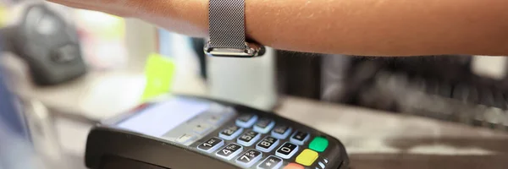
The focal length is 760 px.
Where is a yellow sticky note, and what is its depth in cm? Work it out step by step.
Location: (158, 76)
Endpoints: (152, 97), (163, 56)
Apparent span = √((163 − 152)² + (97 − 56)²) = 42 px
Actual span ≈ 7.0 cm
Depth = focal length × actual span ÷ apparent span = 760 × 7.0 ÷ 42 = 126.7 cm
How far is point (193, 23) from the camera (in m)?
0.987
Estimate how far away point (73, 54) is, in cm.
137.1
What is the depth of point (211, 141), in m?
1.009
